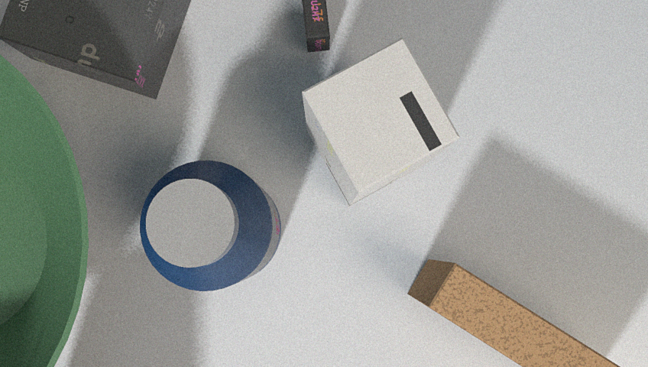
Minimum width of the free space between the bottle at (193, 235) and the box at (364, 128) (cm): 3.0
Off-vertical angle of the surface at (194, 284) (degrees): 30
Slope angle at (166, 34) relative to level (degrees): 90
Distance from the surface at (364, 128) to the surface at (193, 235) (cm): 7.0
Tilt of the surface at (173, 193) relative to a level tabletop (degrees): 0
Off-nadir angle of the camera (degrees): 5
